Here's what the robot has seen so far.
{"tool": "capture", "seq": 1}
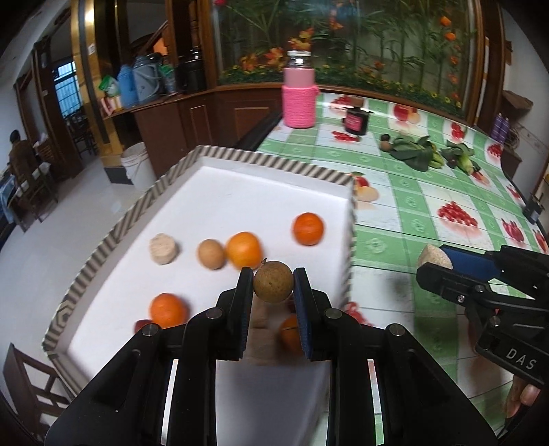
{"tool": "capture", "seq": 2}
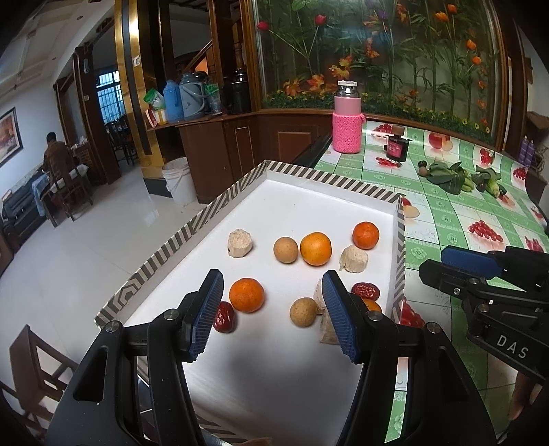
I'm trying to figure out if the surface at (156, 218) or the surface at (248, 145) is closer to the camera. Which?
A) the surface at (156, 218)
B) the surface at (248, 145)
B
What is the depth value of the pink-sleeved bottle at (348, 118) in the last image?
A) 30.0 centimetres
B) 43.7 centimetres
B
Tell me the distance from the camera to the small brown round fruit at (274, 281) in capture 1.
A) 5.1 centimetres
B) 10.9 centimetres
B
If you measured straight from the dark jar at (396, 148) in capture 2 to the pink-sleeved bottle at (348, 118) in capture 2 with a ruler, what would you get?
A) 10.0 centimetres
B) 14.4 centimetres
B
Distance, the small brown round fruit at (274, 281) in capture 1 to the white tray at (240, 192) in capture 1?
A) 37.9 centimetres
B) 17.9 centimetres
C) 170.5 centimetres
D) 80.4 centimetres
B
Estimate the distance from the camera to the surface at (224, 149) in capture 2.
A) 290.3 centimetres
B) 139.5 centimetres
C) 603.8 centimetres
B
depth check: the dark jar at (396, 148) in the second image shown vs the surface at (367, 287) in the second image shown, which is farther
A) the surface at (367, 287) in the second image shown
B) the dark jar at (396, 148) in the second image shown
B
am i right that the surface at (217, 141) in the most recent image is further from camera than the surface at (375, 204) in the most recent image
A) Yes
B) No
A
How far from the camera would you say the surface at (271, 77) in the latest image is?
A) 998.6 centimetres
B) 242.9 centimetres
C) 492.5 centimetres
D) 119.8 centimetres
D
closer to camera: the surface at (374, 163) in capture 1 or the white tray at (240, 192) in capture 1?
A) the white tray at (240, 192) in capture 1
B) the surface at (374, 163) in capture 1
A
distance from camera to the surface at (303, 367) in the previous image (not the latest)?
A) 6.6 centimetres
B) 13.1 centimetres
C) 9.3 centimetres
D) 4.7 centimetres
B
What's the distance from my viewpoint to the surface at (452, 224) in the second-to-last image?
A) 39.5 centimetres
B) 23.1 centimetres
B
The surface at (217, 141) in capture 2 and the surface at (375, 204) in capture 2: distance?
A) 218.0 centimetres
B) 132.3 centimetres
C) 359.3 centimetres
B
